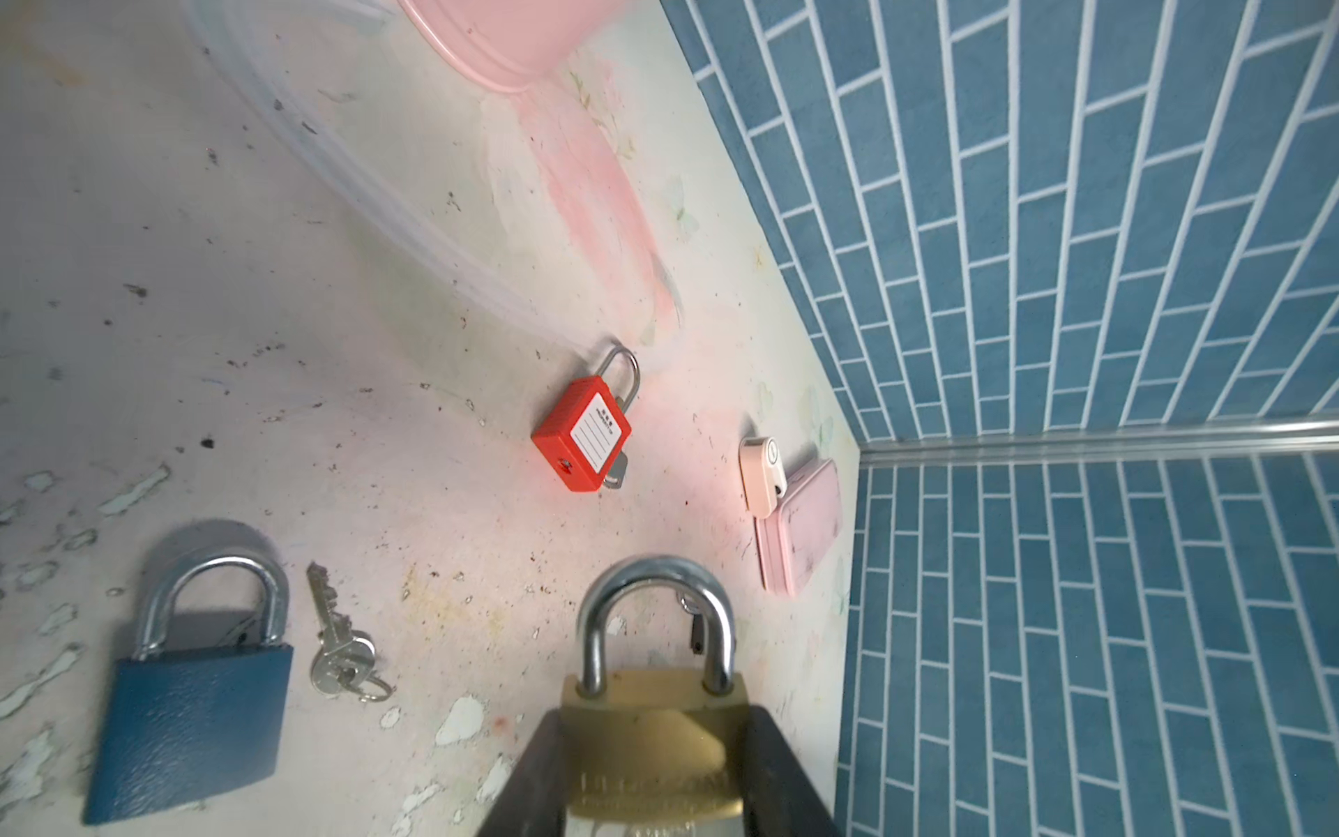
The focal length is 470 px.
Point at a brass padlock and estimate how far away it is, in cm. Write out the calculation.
Location: (653, 725)
Endpoints: (562, 696), (743, 684)
Apparent span = sqrt((743 - 562)**2 + (696 - 684)**2) = 181 px
Real span ~ 3.4 cm
Depth = focal length * real span / apparent span = 470 * 3.4 / 181 = 8.8 cm
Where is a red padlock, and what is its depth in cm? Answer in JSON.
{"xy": [583, 434], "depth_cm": 23.9}
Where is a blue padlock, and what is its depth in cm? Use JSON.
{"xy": [192, 722], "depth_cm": 12.5}
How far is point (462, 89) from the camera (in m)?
0.215
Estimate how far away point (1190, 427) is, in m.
0.629
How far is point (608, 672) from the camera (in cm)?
9.1
